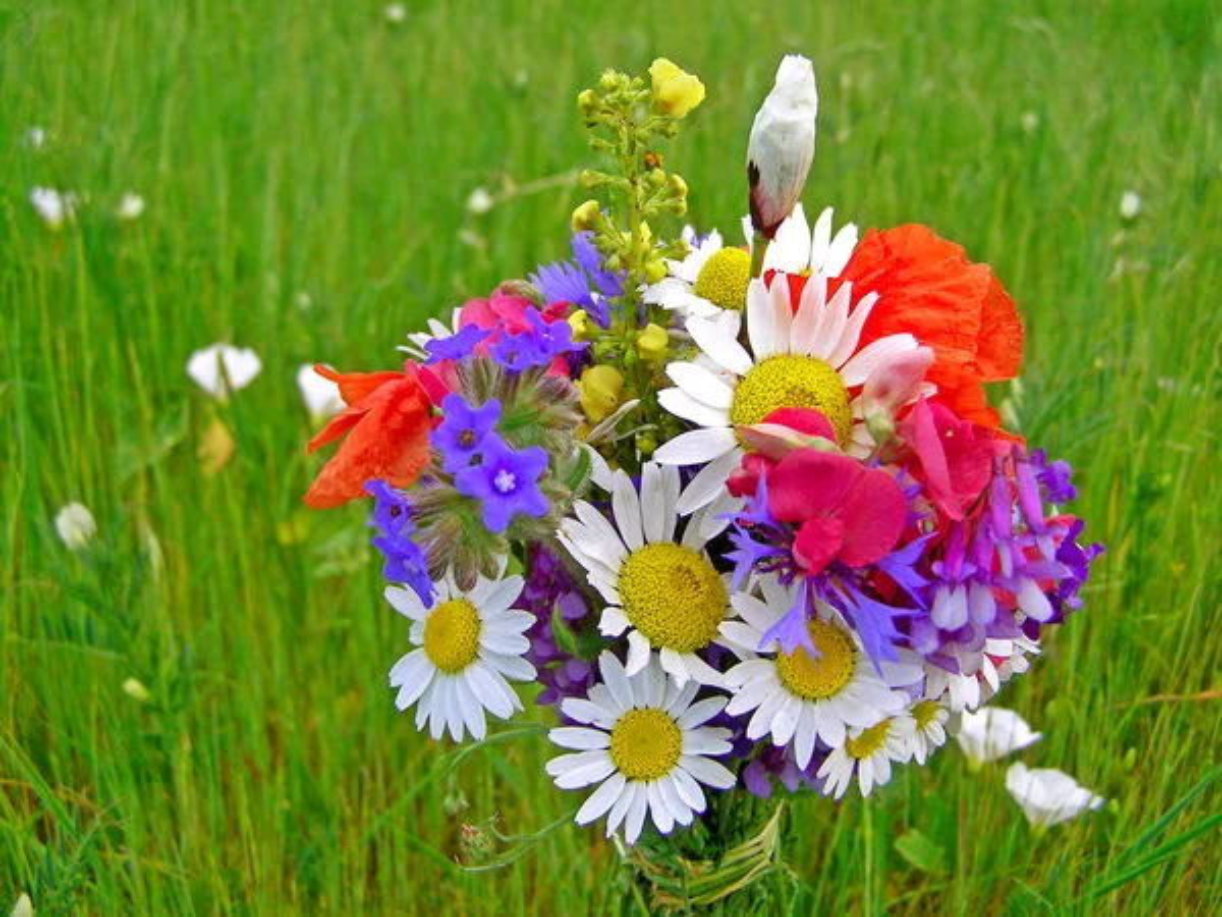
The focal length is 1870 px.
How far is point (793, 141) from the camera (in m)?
0.394
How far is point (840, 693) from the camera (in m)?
0.391
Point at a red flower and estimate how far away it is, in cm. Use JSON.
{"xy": [941, 312], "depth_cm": 38.6}
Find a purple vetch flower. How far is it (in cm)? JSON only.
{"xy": [542, 636], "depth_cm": 41.4}
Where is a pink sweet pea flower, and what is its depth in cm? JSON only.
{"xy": [836, 508], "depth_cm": 36.4}
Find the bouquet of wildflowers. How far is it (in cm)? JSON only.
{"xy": [709, 504], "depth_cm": 39.1}
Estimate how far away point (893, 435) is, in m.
0.367
